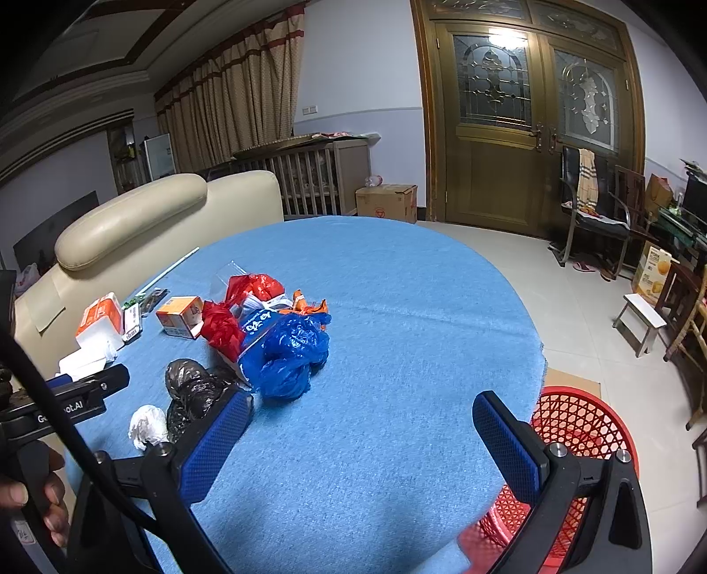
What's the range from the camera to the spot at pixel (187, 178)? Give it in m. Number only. 0.66
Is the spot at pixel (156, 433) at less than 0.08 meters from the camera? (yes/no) no
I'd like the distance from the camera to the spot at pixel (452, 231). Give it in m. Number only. 2.29
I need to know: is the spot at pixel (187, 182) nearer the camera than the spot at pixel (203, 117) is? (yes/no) yes
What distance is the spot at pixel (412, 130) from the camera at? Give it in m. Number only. 2.07
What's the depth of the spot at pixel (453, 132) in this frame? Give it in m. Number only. 1.95
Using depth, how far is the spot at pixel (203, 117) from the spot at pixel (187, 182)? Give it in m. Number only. 3.37
